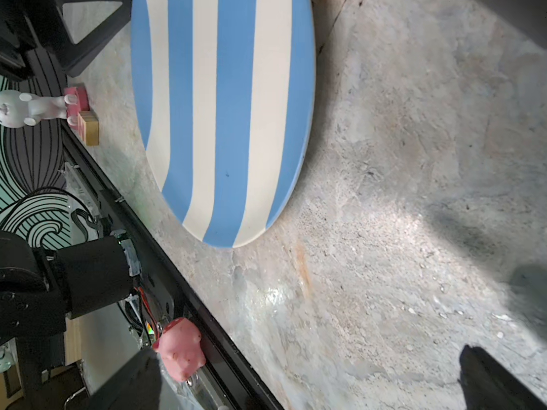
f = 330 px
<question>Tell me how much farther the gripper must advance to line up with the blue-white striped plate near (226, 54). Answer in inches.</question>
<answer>5.2 in</answer>
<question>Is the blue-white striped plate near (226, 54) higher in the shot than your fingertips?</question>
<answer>Yes</answer>
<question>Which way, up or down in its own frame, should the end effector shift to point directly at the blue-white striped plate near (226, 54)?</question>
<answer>Up</answer>
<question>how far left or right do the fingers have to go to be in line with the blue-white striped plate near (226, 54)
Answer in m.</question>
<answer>Left: 0.043 m</answer>
